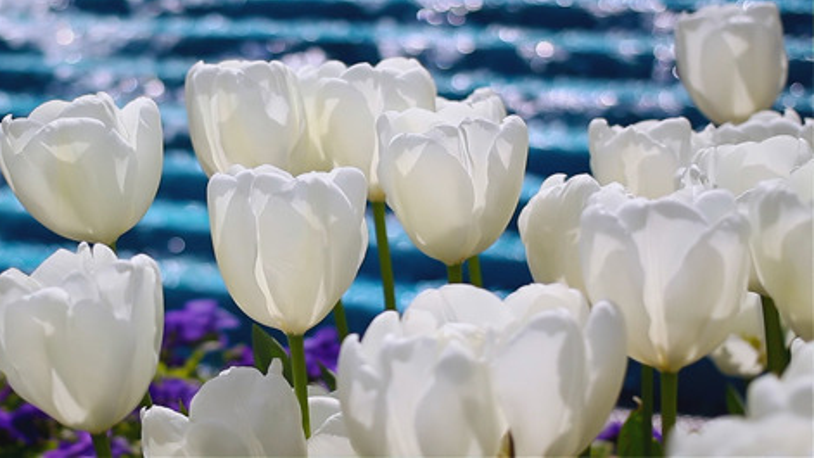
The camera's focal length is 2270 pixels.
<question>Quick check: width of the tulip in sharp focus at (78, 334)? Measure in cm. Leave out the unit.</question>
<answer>6.5</answer>
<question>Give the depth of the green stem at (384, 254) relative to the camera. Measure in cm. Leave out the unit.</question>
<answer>95.4</answer>
